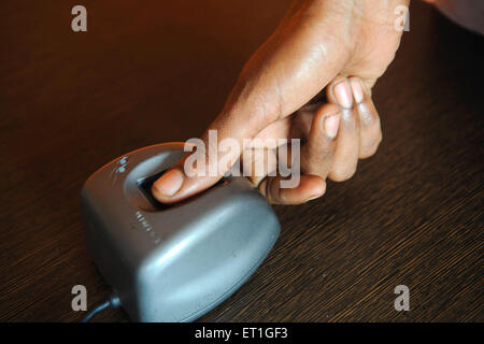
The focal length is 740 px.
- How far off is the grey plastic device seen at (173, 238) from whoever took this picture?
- 28.9 centimetres
